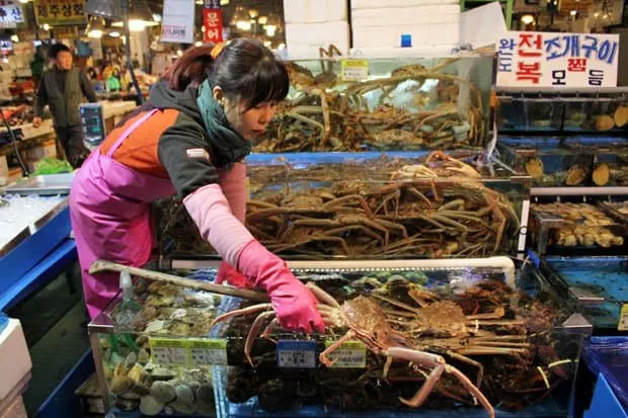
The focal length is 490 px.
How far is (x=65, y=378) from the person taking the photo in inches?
78.0

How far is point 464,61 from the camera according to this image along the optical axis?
103 inches

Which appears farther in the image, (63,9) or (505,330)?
(63,9)

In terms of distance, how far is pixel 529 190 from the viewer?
1942mm

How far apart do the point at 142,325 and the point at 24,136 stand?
216 inches

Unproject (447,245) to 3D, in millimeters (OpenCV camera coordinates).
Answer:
(540, 148, 1983)

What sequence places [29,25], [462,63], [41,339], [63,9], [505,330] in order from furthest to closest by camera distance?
1. [29,25]
2. [63,9]
3. [462,63]
4. [41,339]
5. [505,330]

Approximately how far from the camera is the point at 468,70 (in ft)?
8.73

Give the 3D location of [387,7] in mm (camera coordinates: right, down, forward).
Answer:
(423, -1161, 2816)

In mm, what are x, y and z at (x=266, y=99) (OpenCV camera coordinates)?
(-131, -303, 1355)

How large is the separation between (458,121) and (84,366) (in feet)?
7.23

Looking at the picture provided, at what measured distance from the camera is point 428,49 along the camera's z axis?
9.34ft

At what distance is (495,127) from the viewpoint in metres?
2.67

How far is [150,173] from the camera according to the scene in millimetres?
1506

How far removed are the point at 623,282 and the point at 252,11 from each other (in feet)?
43.3

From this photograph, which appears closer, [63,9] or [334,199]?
[334,199]

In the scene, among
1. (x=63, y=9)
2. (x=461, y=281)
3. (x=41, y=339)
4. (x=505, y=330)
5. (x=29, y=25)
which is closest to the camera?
(x=505, y=330)

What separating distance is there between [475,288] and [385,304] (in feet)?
1.15

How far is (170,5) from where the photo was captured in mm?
3172

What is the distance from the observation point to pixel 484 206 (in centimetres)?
197

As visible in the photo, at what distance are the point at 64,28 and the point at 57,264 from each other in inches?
330

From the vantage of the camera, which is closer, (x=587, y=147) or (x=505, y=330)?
(x=505, y=330)

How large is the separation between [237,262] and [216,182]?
26cm
